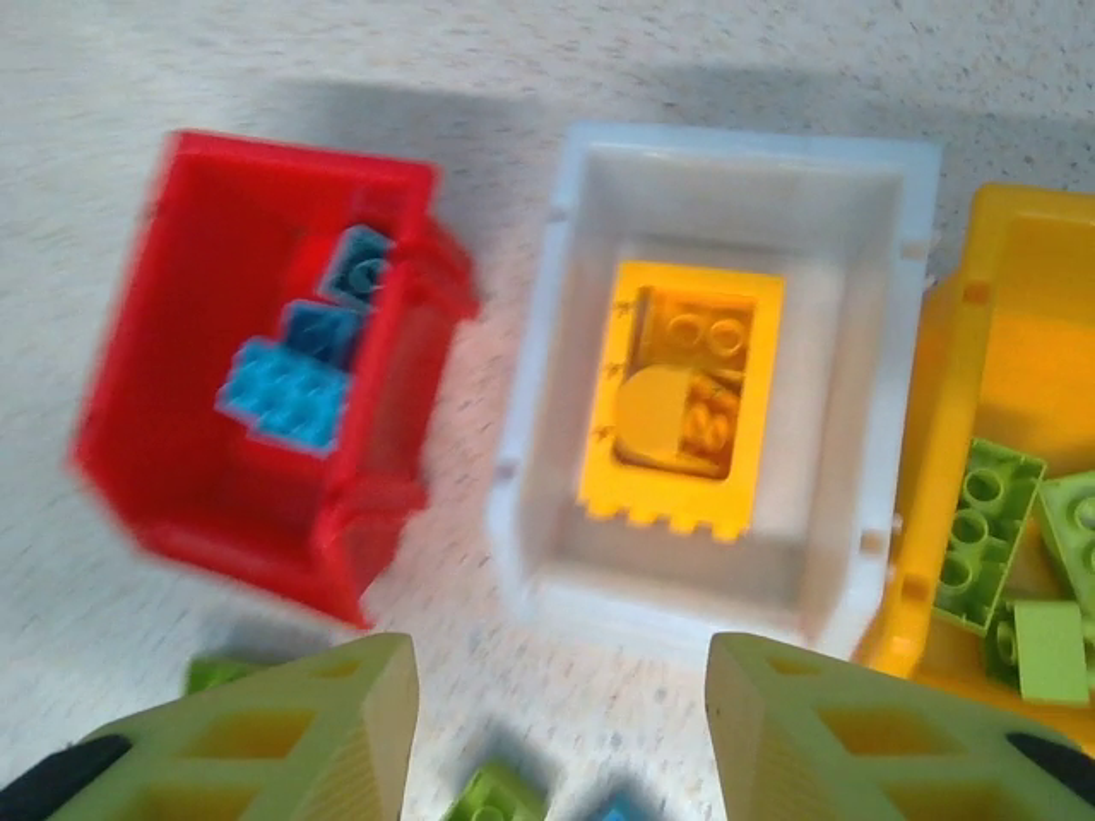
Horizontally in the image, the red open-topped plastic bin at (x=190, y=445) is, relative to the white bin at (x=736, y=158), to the left.
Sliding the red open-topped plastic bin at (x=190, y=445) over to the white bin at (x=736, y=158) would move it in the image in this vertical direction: up.
